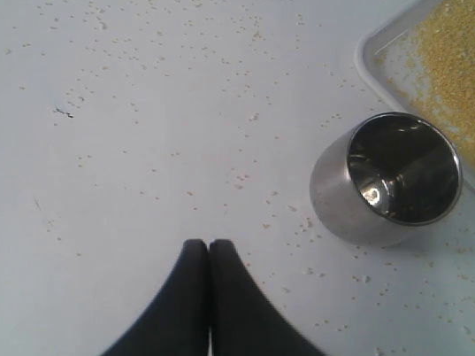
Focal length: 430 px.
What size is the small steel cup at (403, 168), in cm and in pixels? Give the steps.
Actual span ≈ 9.1 cm
Opposite edges: (319, 217), (450, 142)
Span in pixels = √((450 − 319)² + (217 − 142)²) = 151 px
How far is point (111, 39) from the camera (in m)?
0.360
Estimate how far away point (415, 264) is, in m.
0.311
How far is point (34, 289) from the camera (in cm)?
28.6
